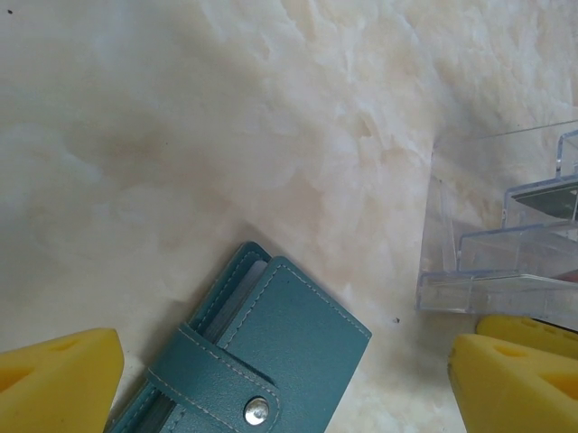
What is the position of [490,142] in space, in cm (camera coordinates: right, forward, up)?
(15.3, 25.9, 5.6)

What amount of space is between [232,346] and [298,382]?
0.111 feet

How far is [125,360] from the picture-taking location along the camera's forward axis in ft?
0.409

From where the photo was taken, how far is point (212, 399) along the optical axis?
12.0cm

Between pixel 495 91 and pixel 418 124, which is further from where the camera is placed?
pixel 495 91

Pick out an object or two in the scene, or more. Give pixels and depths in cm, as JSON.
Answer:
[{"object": "card holder", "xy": [271, 352], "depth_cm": 13.4}]

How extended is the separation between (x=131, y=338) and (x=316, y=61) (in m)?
0.144

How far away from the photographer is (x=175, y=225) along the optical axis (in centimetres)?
13.4

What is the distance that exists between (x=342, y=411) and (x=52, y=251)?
154mm

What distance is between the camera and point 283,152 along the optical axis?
0.525ft

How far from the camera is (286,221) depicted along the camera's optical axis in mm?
161

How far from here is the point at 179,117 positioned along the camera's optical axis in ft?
0.440

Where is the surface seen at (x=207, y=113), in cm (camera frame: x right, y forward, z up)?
(-3.0, 14.0, 4.2)

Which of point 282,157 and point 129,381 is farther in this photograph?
point 282,157

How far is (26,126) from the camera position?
108mm

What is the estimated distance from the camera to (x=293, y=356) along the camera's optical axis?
0.139 meters

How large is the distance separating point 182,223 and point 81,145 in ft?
0.141

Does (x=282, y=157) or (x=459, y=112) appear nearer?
(x=282, y=157)
